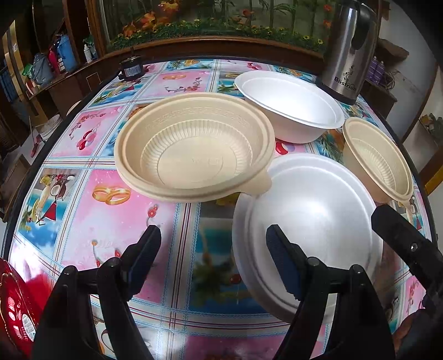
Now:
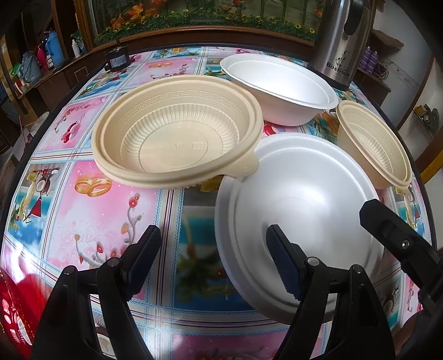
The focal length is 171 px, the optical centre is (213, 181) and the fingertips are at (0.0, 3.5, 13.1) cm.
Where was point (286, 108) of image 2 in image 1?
[296, 127]
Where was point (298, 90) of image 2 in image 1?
[308, 109]
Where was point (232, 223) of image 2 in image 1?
[247, 234]
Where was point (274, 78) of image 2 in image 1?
[285, 96]
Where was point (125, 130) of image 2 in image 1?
[144, 143]
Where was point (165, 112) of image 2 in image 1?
[182, 126]
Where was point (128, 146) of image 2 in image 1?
[147, 158]
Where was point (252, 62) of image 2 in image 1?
[264, 79]
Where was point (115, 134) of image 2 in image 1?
[135, 146]
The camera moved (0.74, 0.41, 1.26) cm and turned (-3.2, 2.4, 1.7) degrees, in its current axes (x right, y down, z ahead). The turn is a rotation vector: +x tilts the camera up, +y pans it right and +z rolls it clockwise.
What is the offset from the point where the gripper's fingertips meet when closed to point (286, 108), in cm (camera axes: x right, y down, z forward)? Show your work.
Match in image 1: (296, 127)
Lens distortion: too large to triangulate
Depth ≈ 14.4 cm
Right of the camera ≈ 7.1 cm
Down from the camera ≈ -7.1 cm
From the fingertips = (right, down, depth) - fingertips = (7.1, -7.1, 14.4) - (0.0, 3.5, 13.1) = (7.1, -10.6, 1.3) cm
Between the fingers? no
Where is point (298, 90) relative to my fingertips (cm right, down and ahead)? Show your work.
Match in image 1: (308, 109)
Lens distortion: too large to triangulate
Depth ≈ 20.1 cm
Right of the camera ≈ 12.5 cm
Down from the camera ≈ -13.4 cm
From the fingertips = (right, down, depth) - fingertips = (12.5, -13.4, 20.1) - (0.0, 3.5, 13.1) = (12.5, -16.9, 7.0) cm
Between the fingers? no
